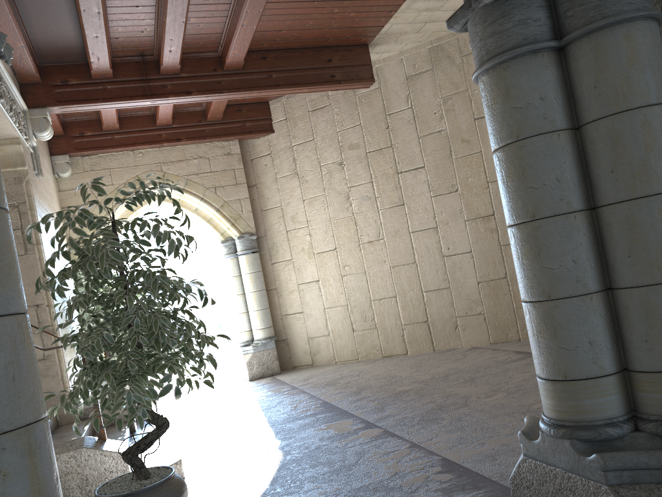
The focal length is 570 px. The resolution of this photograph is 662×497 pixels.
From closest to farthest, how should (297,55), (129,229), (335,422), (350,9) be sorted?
(129,229), (335,422), (350,9), (297,55)

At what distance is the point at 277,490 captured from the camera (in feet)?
9.62

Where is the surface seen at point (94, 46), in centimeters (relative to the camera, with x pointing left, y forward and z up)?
(185, 448, 179)

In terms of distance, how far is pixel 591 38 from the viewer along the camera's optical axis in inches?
60.5

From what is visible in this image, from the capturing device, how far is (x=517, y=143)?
1637mm

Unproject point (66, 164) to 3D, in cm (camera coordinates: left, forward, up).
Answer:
(292, 632, 123)

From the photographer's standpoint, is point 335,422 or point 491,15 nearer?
point 491,15

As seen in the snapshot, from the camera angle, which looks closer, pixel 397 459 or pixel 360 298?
pixel 397 459

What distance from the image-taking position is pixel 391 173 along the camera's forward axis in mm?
6493

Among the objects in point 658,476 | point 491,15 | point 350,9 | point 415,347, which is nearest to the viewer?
point 658,476

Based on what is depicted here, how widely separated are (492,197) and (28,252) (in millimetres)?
4393

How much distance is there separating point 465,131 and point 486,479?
4.38 metres

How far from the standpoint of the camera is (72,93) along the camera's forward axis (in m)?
5.02

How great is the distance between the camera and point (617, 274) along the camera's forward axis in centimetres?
157

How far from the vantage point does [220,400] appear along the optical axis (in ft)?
19.6

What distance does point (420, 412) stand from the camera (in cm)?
391

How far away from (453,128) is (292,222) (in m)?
2.22

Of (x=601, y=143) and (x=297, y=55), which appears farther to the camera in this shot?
(x=297, y=55)

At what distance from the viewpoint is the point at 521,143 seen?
163 cm

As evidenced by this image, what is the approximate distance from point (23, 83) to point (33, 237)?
144cm

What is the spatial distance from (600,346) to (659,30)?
871 mm

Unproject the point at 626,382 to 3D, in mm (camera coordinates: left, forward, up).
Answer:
(-838, 1622, -303)

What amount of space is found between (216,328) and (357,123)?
12.7 ft
